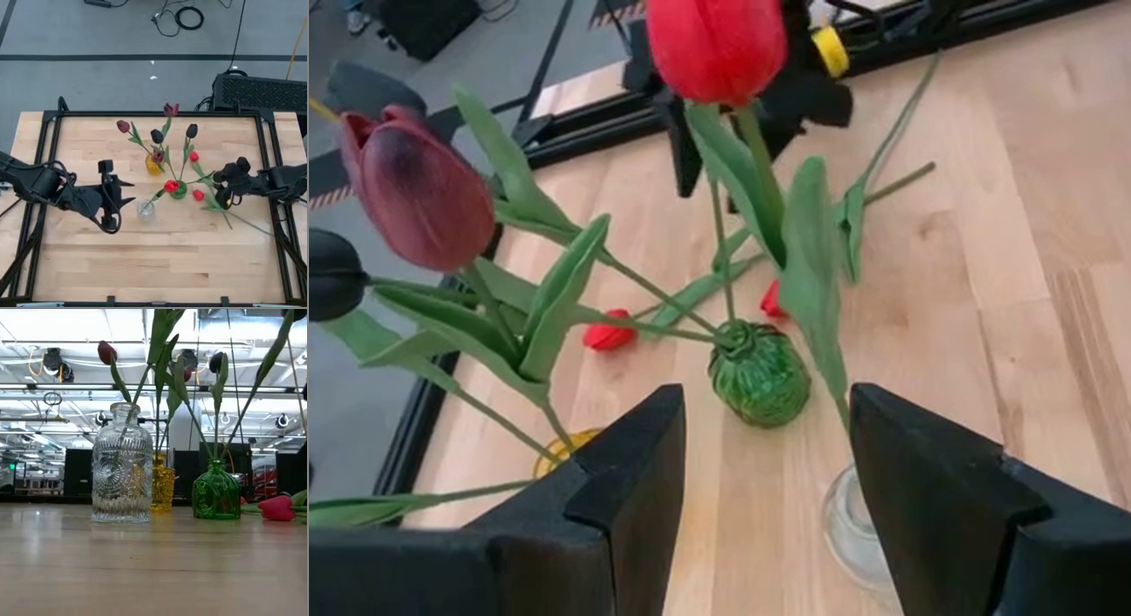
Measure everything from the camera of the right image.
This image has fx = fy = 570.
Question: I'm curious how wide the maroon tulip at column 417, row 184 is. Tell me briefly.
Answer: Close to 1.2in.

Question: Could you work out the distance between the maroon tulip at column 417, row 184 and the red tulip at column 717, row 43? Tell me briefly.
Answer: That's roughly 3.4in.

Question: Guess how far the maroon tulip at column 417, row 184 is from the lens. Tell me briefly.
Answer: I'd say 5.8in.

